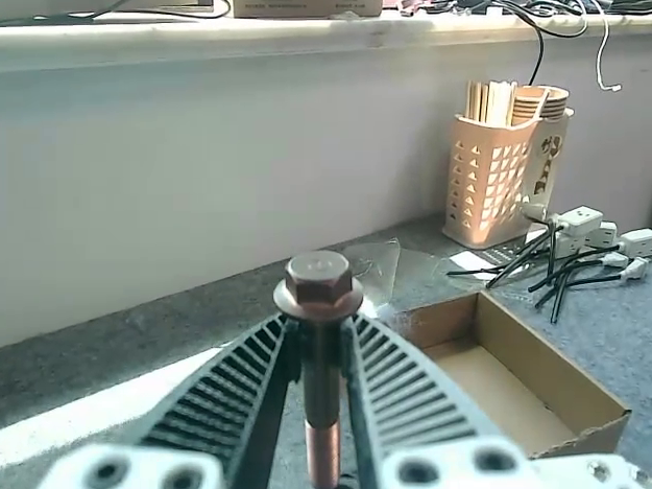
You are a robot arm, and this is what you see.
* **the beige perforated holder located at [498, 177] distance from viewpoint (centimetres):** 60.7
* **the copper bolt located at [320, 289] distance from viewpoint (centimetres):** 10.7
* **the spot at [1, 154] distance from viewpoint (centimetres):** 39.3
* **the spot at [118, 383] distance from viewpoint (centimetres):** 40.6
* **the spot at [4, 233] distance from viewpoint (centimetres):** 41.4
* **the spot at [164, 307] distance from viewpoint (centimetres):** 50.8
